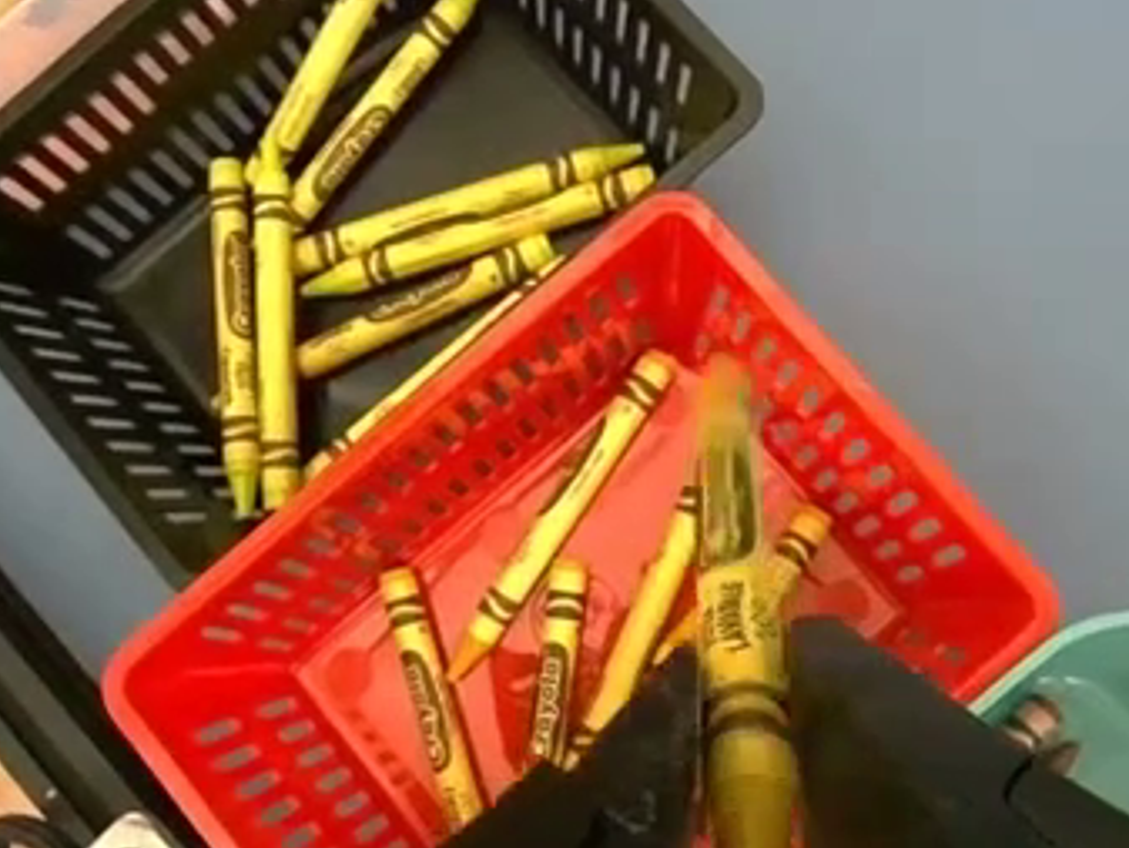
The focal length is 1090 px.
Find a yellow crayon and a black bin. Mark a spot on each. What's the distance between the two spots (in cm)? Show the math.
Yellow crayon: at (651, 377), depth ~ 25.4 cm
Black bin: at (55, 216), depth ~ 25.2 cm
Gap across the image ~ 14.4 cm
Depth gap = 25.4 - 25.2 = 0.2 cm
Straight-line distance = sqrt(gap across the image**2 + depth gap**2) = sqrt(14.4**2 + 0.2**2) = 14.4 cm
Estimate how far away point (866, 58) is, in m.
0.27
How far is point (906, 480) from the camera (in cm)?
20.6
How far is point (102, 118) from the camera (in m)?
0.24
